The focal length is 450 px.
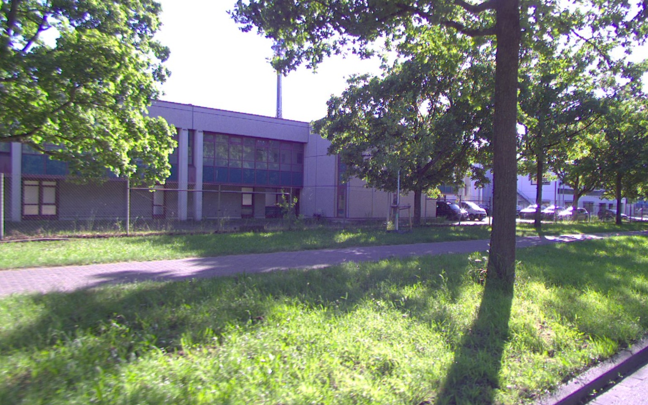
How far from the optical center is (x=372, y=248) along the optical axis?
39.6ft

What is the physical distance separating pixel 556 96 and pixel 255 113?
2156 cm

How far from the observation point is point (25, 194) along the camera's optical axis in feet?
93.7

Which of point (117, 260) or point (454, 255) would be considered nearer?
point (117, 260)

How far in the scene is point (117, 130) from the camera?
12271 mm

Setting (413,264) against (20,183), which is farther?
(20,183)

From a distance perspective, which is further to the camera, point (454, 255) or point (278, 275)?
point (454, 255)

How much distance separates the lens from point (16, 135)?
11609 millimetres

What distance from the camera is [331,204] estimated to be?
35.3 metres

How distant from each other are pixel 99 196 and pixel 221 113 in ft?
33.3

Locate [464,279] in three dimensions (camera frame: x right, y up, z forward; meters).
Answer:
(2.35, -1.24, 7.48)

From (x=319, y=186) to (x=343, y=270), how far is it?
94.3 ft

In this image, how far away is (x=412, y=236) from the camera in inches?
588

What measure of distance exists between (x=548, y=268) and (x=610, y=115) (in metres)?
15.5

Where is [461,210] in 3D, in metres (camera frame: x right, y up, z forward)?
(7.65, -0.44, 24.78)

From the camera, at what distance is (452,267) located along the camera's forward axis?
343 inches

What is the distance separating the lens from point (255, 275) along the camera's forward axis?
7.15 m

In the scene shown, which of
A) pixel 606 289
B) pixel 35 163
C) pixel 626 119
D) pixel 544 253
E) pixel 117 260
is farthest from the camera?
pixel 35 163

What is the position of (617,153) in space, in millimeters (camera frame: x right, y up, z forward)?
(20253, 3235, 30812)

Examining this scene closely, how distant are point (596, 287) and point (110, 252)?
29.6 ft

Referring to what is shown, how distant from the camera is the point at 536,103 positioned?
20976 millimetres

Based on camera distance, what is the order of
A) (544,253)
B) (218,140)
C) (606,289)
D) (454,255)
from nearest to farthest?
(606,289)
(454,255)
(544,253)
(218,140)

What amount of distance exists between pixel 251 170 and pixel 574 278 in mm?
29586
